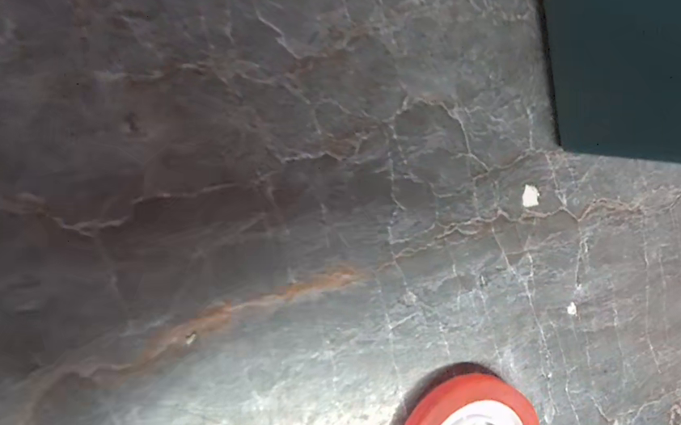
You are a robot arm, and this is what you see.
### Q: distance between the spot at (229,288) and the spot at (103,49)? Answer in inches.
2.3 inches

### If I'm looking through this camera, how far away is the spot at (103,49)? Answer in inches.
5.7 inches

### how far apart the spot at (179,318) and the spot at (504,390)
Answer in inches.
3.8 inches

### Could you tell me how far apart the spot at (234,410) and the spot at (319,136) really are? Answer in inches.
2.8 inches

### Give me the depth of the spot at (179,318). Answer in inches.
6.0 inches

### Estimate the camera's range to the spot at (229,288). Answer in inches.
6.1 inches

